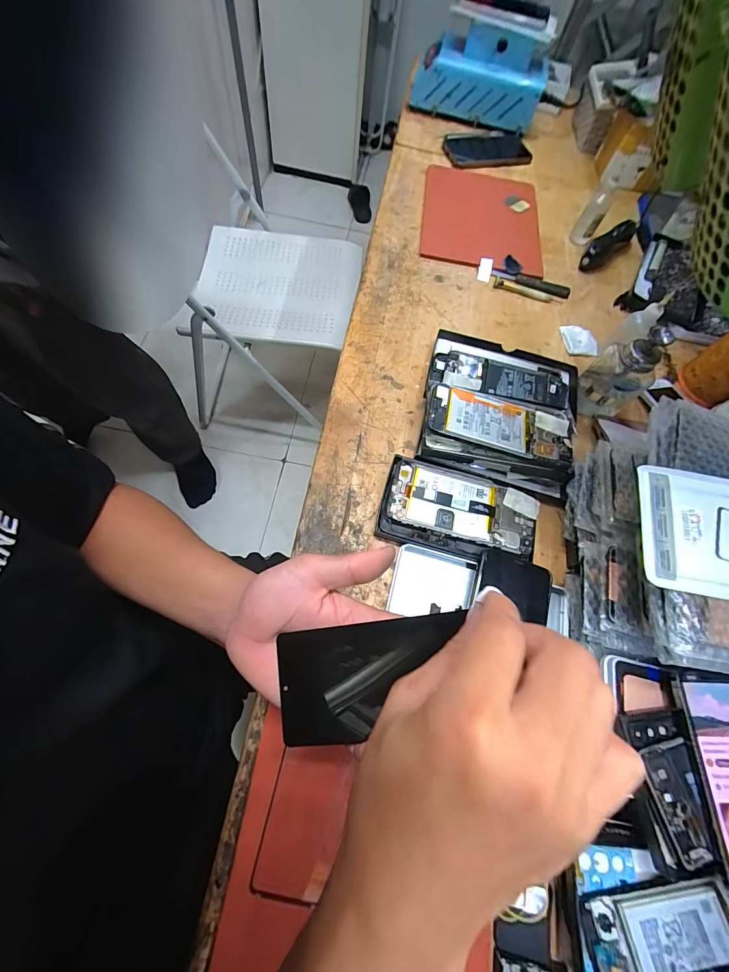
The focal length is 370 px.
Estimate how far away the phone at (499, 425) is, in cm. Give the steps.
Edge pixels: (426, 406), (572, 447)
Physical span parallel to the image plane ≈ 17.4 cm
Span in the image = √((572 - 426)² + (447 - 406)²) = 152 px
Distance = focal length · physical span / span in the image = 370 · 17.4 / 152 = 42.4 cm
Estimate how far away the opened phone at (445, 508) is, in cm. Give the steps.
Edge pixels: (382, 497), (535, 535)
Physical span parallel to the image plane ≈ 17.4 cm
Span in the image = √((535 - 382)² + (535 - 497)²) = 158 px
Distance = focal length · physical span / span in the image = 370 · 17.4 / 158 = 40.7 cm
